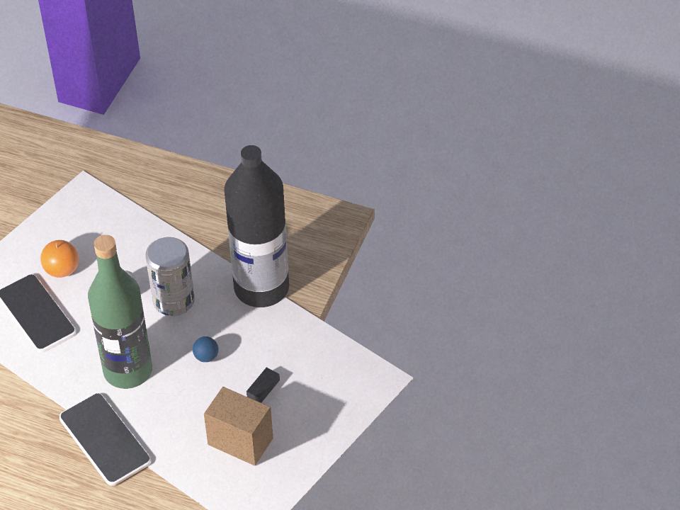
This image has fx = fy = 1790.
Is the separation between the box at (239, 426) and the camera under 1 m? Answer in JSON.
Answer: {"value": false}
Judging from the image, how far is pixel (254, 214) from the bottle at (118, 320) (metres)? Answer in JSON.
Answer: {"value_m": 0.25}
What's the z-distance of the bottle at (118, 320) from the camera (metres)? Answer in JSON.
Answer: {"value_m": 2.59}
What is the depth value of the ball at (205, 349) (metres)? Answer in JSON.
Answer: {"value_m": 2.72}
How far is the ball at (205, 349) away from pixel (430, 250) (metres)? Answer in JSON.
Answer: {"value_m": 1.22}
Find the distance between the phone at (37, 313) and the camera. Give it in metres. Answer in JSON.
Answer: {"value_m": 2.80}
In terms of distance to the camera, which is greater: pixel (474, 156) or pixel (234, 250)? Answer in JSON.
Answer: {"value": "pixel (474, 156)"}
